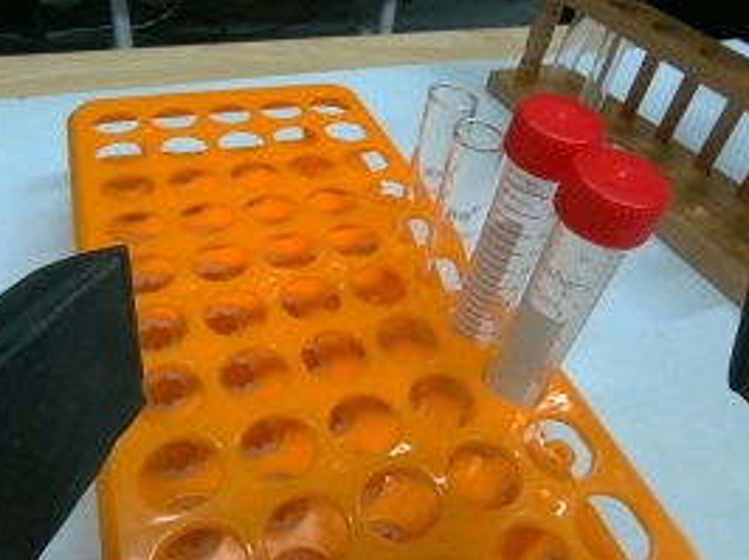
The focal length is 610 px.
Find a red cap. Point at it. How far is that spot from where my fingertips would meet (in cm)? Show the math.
Where the fingertips would meet: pixel (429, 289), depth ≈ 11.4 cm
Red cap: pixel (558, 128), depth ≈ 13.5 cm
Ahead = object depth − fingertip depth = 13.5 − 11.4 = 2.1 cm
Right of the fingertips ≈ 3.0 cm
Down from the fingertips ≈ -3.4 cm
Straight-line distance = √(ahead² + right² + down²) = √(2.1² + 3.0² + (-3.4)²) = 5.0 cm
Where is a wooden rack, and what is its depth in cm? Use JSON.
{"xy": [719, 226], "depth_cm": 30.5}
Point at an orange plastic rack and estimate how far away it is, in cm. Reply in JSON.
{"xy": [325, 460], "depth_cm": 14.6}
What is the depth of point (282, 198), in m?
0.22
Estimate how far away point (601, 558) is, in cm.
13.9
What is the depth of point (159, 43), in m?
1.76
